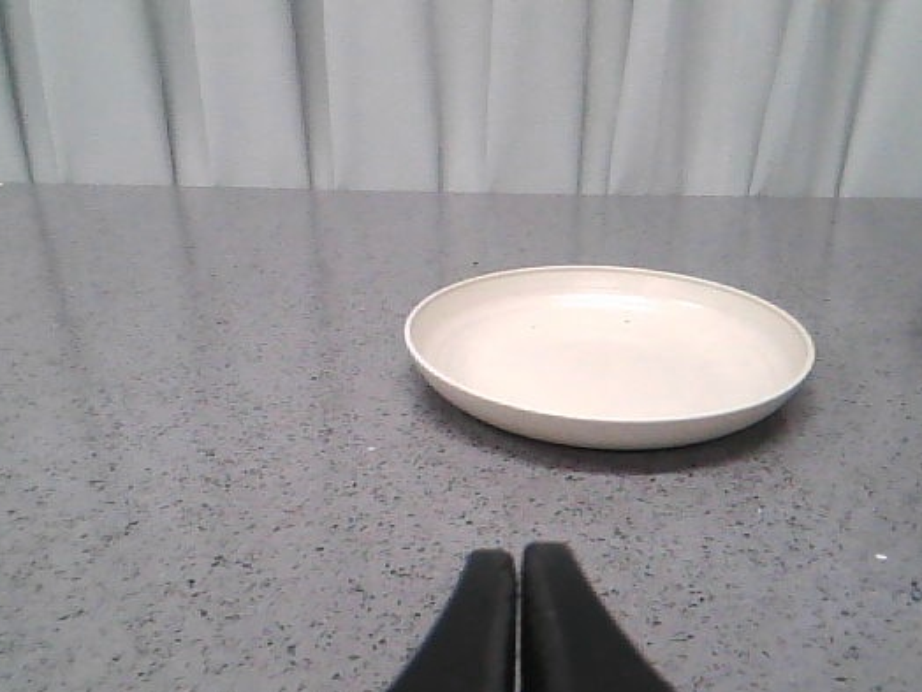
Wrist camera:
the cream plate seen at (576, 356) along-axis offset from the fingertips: 32.2 centimeters
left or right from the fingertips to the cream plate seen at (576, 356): right
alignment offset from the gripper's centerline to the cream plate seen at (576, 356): right 3.7 centimeters and down 7.9 centimeters
